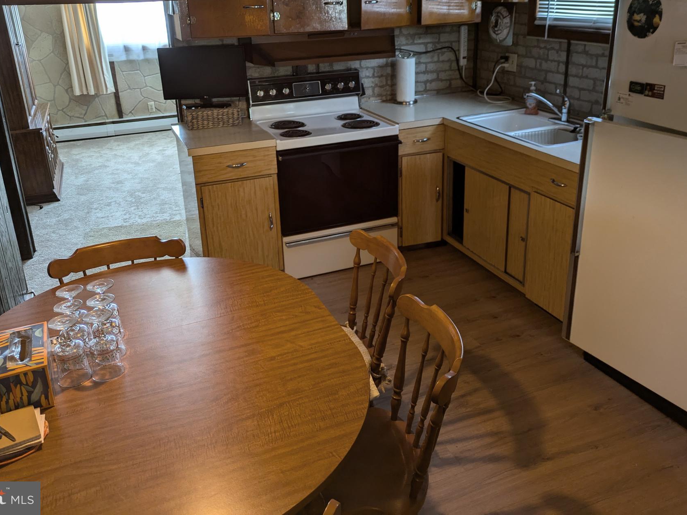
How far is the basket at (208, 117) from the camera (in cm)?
378.1
